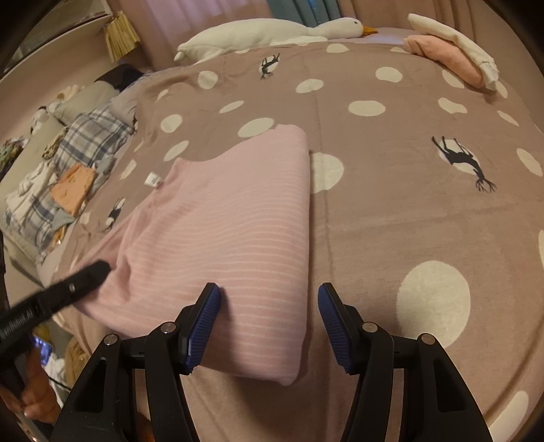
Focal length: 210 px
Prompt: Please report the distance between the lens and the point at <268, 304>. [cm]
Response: Approx. 11.4 cm.

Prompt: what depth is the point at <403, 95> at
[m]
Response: Approx. 0.283 m.

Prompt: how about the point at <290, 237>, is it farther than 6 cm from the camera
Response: Yes.

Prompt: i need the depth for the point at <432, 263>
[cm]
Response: Approx. 12.9 cm.

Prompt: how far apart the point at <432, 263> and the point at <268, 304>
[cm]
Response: Approx. 13.1 cm.

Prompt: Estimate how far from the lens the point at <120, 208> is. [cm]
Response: Approx. 35.0 cm.

